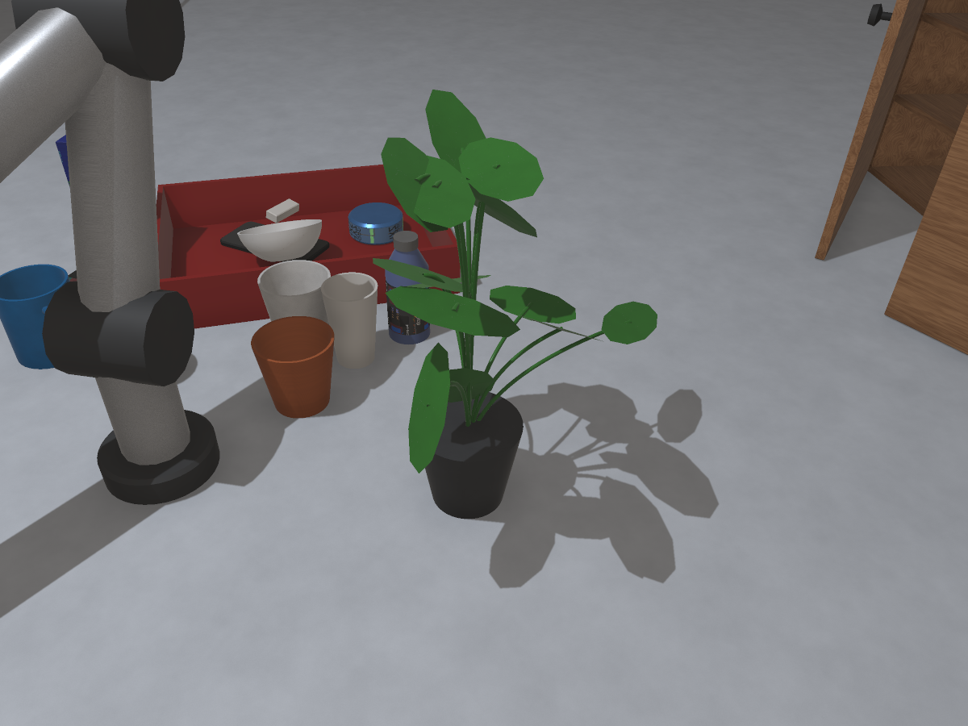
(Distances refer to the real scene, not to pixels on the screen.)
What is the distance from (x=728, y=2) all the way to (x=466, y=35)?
1012mm

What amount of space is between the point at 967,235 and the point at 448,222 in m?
0.791

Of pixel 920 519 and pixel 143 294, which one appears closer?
pixel 143 294

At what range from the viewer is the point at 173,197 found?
120.3 centimetres

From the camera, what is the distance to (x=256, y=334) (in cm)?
86.0

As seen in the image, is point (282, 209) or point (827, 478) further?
point (282, 209)

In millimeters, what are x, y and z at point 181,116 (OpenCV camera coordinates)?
(-637, -520, 1639)

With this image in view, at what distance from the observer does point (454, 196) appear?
496mm

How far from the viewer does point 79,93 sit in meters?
0.608

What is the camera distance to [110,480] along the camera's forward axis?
29.88 inches

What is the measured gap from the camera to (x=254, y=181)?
4.020ft

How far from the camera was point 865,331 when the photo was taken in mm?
1051

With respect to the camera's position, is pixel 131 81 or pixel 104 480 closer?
pixel 131 81

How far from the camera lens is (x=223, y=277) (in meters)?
0.988

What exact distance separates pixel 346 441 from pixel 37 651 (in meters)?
0.340

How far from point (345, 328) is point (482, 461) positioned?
0.974 ft

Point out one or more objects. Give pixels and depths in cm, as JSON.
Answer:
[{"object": "block", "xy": [282, 210], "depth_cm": 117.6}]

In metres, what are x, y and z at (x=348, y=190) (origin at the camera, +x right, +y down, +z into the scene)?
(-0.224, -0.283, 1.278)
